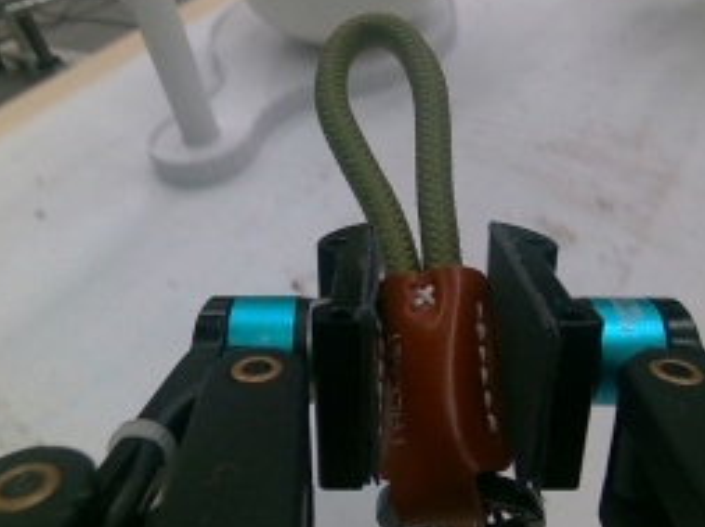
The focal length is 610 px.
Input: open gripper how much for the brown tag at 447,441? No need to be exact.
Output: Somewhere near 2 centimetres.
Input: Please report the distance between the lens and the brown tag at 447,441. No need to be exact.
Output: The camera is 9 centimetres from the brown tag at 447,441.
